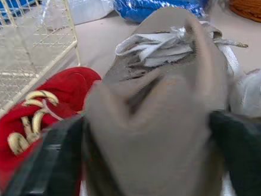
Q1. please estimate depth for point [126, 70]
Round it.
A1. 17 centimeters

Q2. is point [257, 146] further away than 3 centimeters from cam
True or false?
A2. true

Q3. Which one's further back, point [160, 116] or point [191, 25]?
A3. point [191, 25]

